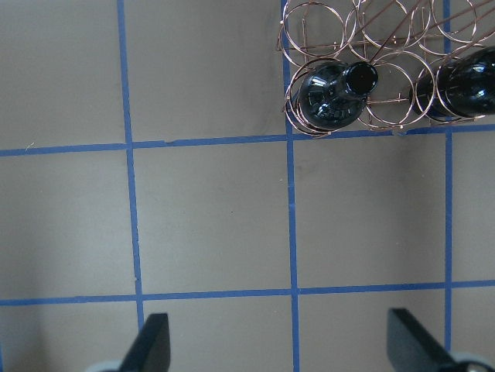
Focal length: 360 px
the bottle at (336, 106) offset from fingertips	Right 74 millimeters, up 119 millimeters and forward 207 millimeters
